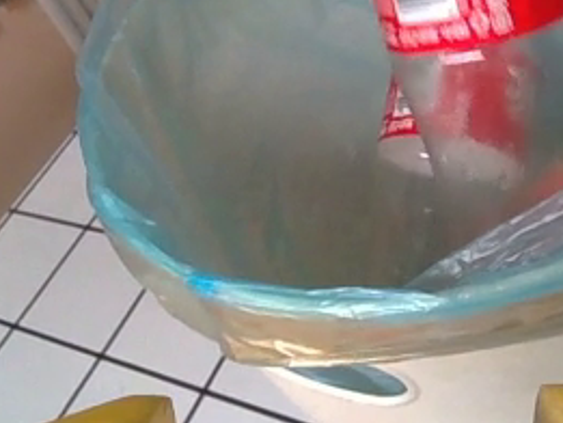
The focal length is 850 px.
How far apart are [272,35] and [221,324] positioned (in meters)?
0.195

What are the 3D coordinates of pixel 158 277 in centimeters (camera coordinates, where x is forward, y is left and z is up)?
(24.5, 3.4, -1.8)

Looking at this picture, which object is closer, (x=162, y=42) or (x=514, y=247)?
(x=514, y=247)

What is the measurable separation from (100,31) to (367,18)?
5.60 inches

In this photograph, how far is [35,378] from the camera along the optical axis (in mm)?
658

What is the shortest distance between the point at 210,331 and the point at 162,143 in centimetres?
11.2

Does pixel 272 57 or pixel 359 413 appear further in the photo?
pixel 272 57

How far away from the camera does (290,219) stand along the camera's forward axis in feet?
1.292

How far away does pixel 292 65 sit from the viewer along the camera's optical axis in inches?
15.82

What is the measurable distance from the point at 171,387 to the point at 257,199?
0.844ft

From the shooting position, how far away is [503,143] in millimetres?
252

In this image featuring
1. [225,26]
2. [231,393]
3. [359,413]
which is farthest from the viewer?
[231,393]

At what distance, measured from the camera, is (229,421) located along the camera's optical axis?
1.856 feet

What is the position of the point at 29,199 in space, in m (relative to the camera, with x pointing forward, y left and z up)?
(0.808, 0.233, 0.013)

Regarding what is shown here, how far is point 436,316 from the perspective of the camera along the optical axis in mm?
199

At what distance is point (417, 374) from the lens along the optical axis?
8.89 inches

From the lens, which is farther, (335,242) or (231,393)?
(231,393)

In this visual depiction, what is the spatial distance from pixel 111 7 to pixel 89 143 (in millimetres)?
83

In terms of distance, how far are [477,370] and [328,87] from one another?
223 mm

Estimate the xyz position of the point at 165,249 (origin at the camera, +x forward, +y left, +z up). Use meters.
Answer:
(0.247, 0.033, -0.010)

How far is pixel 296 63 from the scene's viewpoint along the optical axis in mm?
403

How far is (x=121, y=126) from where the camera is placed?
300 millimetres

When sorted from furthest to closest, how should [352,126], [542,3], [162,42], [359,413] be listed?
[352,126], [162,42], [359,413], [542,3]
